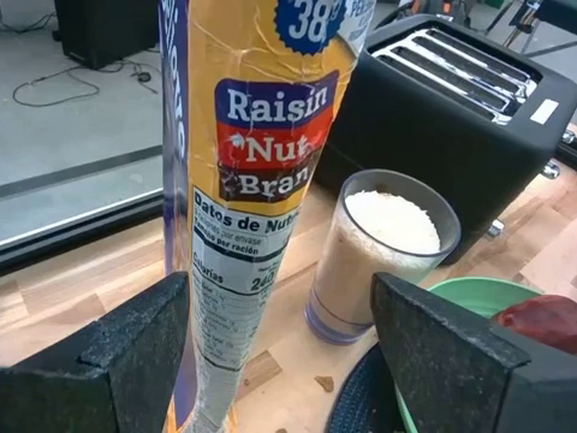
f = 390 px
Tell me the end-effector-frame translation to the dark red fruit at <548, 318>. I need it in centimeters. Right by 24.5 centimeters, down by 13.3 centimeters, forward by 18.2 centimeters
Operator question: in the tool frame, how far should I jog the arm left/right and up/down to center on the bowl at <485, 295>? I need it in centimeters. Right by 22.7 centimeters, down by 14.7 centimeters
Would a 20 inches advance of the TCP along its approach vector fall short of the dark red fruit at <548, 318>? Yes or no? No
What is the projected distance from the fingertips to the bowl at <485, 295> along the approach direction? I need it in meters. 0.242 meters
